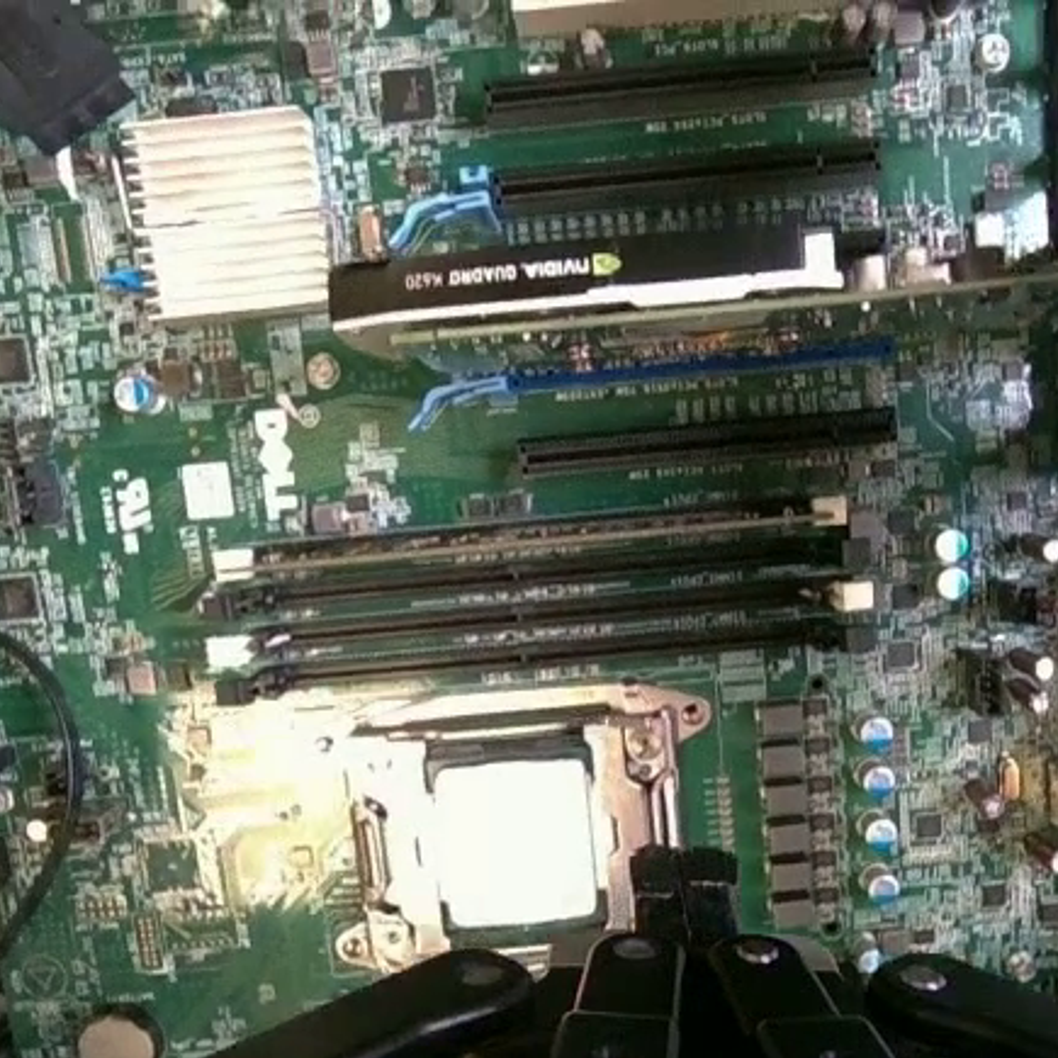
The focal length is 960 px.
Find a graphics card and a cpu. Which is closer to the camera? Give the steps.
Graphics card: at (584, 273), depth ~ 16.2 cm
Cpu: at (514, 835), depth ~ 24.1 cm
Depths: 16.2 < 24.1
Closer to the camera: graphics card
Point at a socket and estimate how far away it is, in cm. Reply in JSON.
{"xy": [521, 733], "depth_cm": 24.2}
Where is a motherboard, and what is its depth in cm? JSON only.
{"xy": [268, 487], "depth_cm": 23.8}
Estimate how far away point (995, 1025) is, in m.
0.091
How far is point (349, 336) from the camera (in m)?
0.174
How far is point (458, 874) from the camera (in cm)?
24.3
